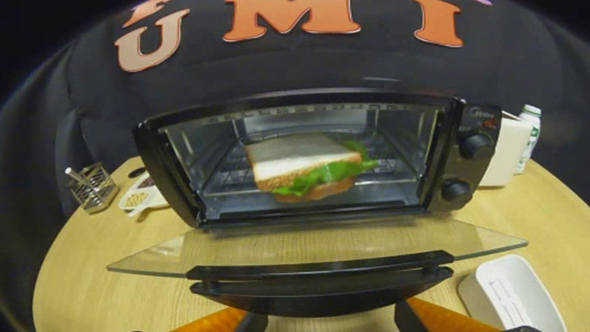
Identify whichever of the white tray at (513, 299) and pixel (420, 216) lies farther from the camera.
pixel (420, 216)
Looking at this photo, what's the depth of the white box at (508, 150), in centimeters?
28.9 cm
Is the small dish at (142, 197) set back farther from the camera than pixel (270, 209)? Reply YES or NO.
YES
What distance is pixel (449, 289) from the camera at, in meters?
0.192 m
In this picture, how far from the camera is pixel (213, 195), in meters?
0.319 m
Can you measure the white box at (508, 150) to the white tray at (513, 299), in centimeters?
26.6 cm
